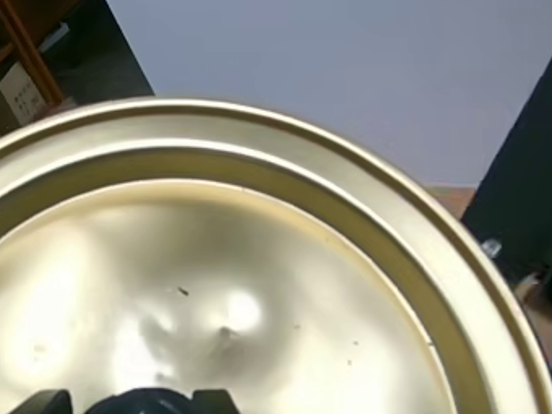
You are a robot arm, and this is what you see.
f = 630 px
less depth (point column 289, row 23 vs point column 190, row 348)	point column 190, row 348
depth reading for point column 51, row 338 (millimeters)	140
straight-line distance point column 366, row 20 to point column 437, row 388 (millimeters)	435
